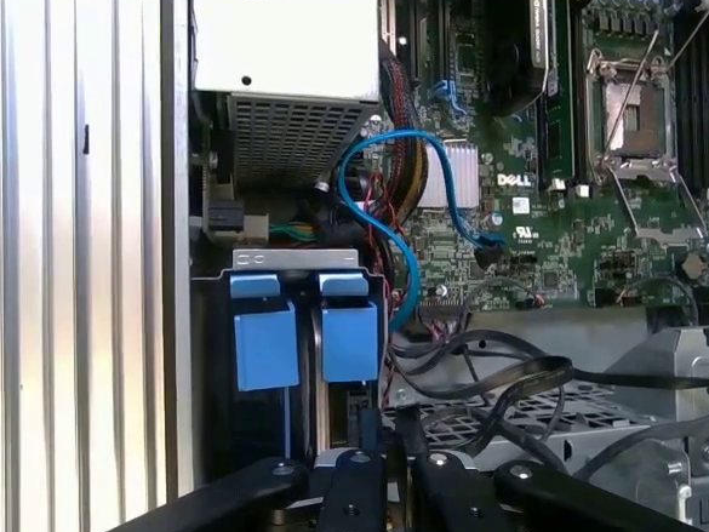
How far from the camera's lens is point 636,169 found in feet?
1.182

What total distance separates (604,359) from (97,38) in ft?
1.377

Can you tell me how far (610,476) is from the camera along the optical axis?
0.785 ft

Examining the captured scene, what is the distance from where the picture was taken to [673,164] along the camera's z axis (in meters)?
0.373

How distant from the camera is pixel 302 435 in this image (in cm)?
17.8

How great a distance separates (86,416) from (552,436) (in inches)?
10.59

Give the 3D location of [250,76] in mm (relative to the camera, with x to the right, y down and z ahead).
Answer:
(-34, -62, 158)

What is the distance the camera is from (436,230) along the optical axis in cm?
32.5

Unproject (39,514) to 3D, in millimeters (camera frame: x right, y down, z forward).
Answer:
(-186, 146, 272)

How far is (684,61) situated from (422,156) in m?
0.278

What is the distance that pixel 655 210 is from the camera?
0.374m

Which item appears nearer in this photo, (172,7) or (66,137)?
(172,7)

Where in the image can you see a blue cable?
[344,179]

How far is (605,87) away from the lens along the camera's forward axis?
36.2cm

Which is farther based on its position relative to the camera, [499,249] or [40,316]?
[499,249]

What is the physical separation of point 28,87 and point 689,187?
1.535 ft

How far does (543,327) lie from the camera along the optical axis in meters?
0.357

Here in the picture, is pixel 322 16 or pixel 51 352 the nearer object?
pixel 322 16
